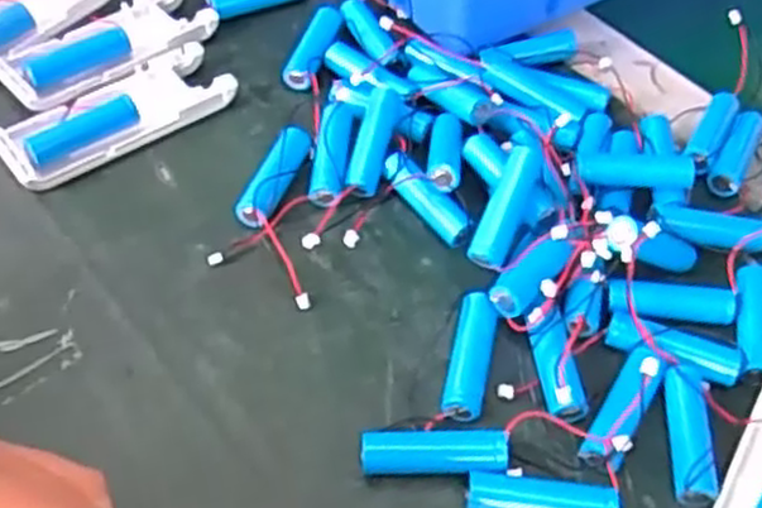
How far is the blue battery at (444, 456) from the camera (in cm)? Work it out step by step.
Endpoints: (360, 454), (509, 450)
Physical size ≈ 5.2 cm
Size in the image = √((509 - 360)² + (454 - 450)²) = 149 px
Focal length ≈ 910 px
Distance from the camera = focal length × physical size / size in the image = 910 × 5.2 / 149 = 31.8 cm
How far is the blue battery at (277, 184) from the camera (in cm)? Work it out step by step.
Endpoints: (304, 129), (243, 226)
Physical size ≈ 4.9 cm
Size in the image = √((304 - 243)² + (226 - 129)²) = 115 px
Distance from the camera = focal length × physical size / size in the image = 910 × 4.9 / 115 = 38.8 cm
